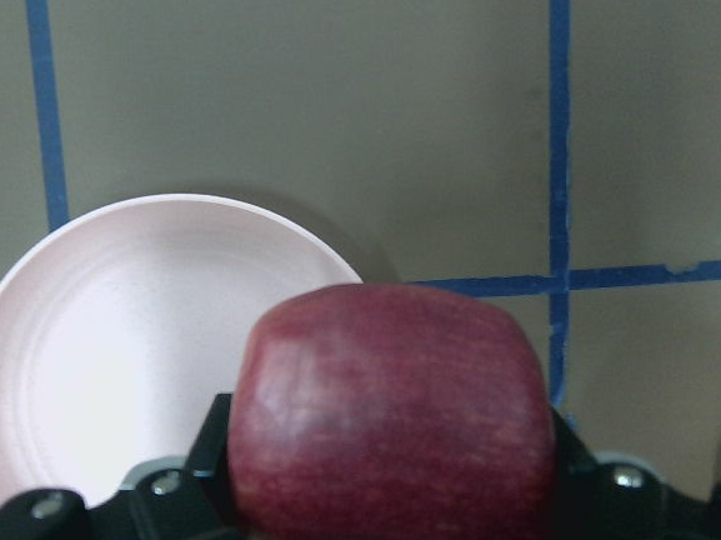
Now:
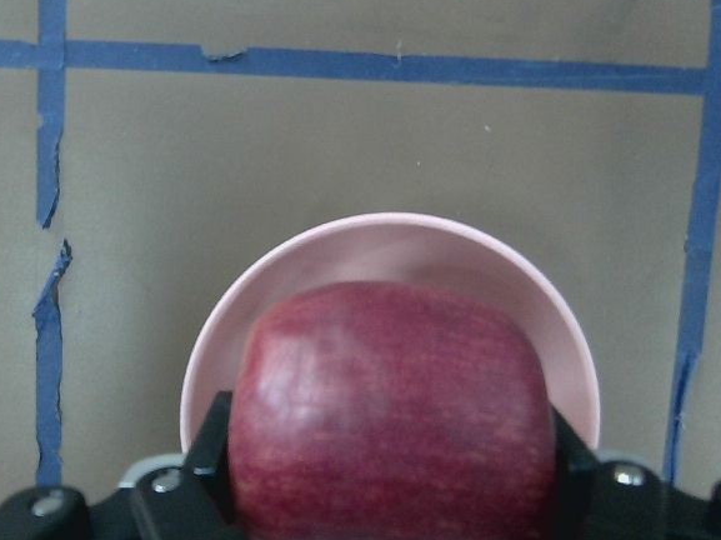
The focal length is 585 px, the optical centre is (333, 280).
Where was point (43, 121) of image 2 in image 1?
[553, 330]
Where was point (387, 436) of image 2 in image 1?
moved
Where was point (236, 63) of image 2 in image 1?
[690, 274]
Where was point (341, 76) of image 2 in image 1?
out of view
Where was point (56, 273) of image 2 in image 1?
hidden
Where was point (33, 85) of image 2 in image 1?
[546, 305]
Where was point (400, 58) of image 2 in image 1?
out of view
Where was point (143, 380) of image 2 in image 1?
hidden
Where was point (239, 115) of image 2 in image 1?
[692, 310]
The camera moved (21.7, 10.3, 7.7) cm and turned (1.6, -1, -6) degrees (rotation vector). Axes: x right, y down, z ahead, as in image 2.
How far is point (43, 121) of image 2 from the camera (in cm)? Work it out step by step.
In image 1: (553, 330)
Lens distortion: small
Corrected for the turn = (553, 330) rotated by (-1.6, 1, 6) degrees = (558, 370)
Parallax in x = 558 - 43 = 515 px
Pixels from centre = 558 - 333 = 225 px
Depth = (focal length * move right - pixels from centre * move ahead) / parallax = (585 * 21.7 - 225 * 7.7) / 515 = (12694.5 - 1732.5) / 515 = 10962 / 515 = 21.3 cm
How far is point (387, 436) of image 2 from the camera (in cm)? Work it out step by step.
In image 1: it moved, so can't triangulate
Estimated depth: about 11.5 cm
